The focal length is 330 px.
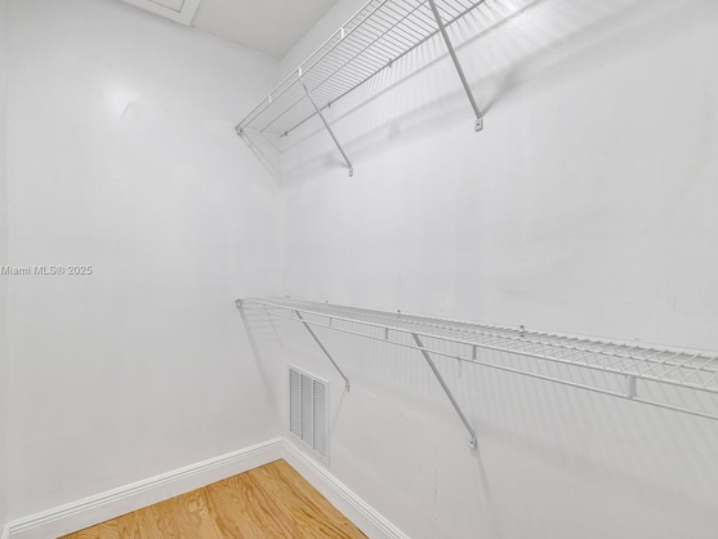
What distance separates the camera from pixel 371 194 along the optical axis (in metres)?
1.44

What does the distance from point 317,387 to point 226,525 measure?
718 mm

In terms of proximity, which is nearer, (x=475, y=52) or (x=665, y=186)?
(x=665, y=186)

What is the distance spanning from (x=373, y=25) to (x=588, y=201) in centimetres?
98

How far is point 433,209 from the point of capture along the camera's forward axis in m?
1.20

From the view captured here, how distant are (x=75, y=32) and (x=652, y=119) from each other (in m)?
2.16

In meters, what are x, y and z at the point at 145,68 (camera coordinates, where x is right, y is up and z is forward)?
(-1.08, 1.01, 1.61)

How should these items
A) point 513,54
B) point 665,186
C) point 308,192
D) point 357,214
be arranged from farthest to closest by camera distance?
point 308,192 → point 357,214 → point 513,54 → point 665,186

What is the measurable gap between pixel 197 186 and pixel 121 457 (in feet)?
4.63

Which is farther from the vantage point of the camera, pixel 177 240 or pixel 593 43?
pixel 177 240

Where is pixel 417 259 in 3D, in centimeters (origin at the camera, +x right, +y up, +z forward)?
(21, 4, 125)

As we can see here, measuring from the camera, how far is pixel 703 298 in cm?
71

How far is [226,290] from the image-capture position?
1.87 metres

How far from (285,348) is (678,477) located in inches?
67.8

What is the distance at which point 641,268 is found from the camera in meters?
0.78

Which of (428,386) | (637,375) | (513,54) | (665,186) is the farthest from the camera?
(428,386)

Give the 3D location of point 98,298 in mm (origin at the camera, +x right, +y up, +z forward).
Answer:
(-1227, -136, 1481)

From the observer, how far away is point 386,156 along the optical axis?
1.38 metres

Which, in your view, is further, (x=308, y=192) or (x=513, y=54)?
(x=308, y=192)

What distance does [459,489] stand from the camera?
1116mm

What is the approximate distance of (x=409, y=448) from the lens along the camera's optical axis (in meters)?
1.29

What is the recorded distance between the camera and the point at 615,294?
811mm

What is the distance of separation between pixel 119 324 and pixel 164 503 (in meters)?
0.93
